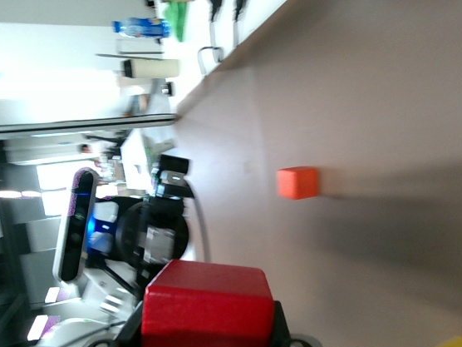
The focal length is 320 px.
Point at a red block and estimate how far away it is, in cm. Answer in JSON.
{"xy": [208, 314], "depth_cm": 12.6}
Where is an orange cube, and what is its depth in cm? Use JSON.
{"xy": [298, 183], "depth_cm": 53.9}
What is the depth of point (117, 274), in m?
0.287
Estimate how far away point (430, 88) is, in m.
0.345
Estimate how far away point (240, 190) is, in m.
0.852
